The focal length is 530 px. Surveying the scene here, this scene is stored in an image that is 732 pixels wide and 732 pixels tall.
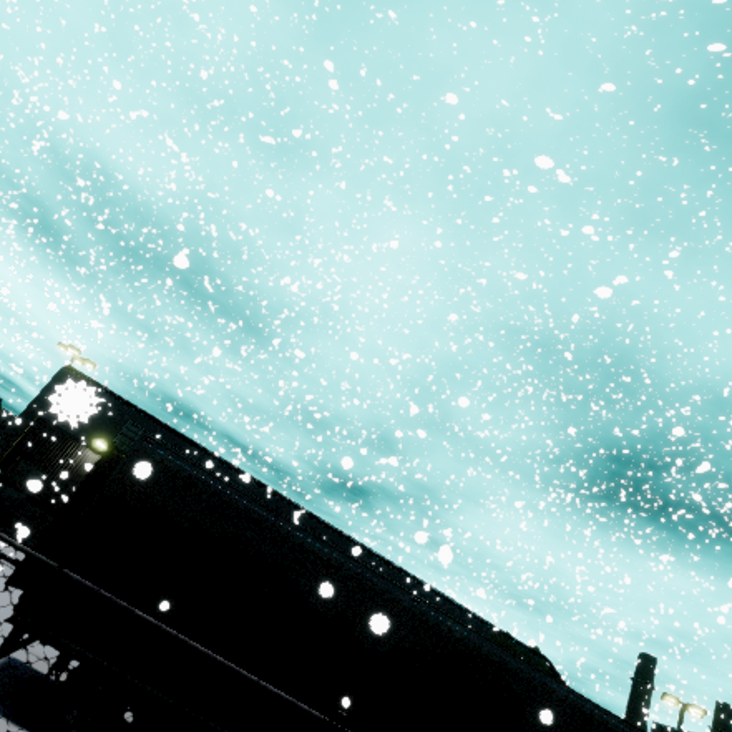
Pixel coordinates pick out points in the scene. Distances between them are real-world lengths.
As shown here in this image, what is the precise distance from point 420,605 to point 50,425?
75.4ft

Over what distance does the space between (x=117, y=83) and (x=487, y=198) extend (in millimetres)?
7363

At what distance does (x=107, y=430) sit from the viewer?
84.1 ft

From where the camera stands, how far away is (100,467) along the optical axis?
352 inches

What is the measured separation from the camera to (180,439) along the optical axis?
26.8 meters

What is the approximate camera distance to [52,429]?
2477cm

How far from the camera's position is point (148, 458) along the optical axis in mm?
7754

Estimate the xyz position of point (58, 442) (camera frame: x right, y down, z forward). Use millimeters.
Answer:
(-14773, 3664, 24700)

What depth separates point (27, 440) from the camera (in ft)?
79.5

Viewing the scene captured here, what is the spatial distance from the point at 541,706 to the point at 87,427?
23692 millimetres

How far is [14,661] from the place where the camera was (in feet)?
27.3

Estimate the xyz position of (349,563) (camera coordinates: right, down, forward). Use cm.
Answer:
(-28, 306, 825)

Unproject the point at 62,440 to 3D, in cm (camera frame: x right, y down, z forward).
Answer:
(-1465, 359, 2477)

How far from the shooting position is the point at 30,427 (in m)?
24.5

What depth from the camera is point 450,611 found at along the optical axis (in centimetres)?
2900

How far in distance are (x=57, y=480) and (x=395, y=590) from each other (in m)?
21.9
